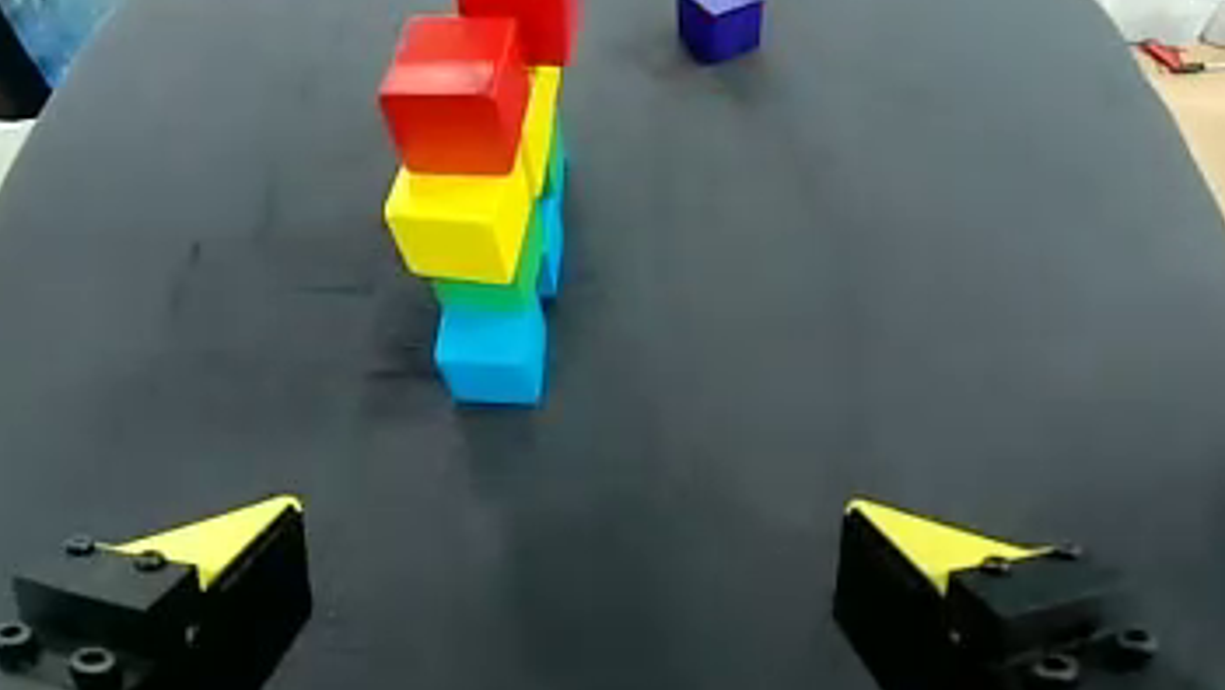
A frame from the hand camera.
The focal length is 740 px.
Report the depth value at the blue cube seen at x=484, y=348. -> 0.230 metres
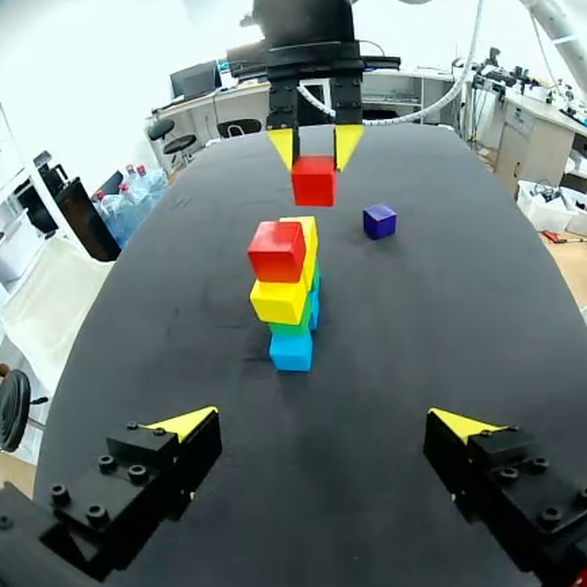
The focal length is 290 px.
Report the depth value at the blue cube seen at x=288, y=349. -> 0.230 metres
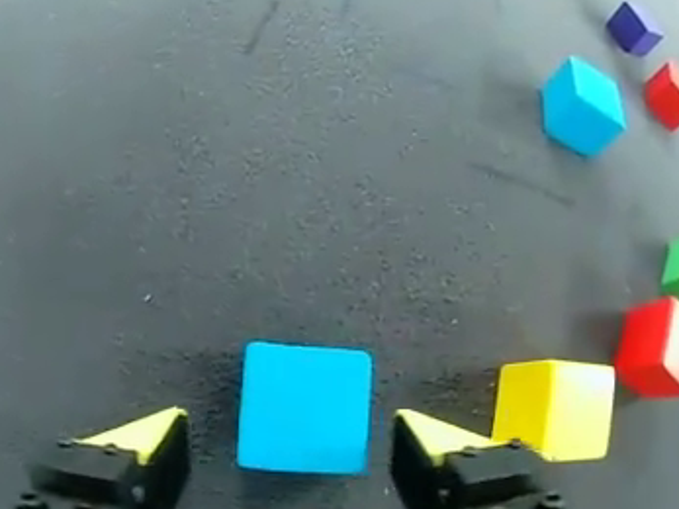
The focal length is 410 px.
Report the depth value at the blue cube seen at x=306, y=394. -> 0.096 metres
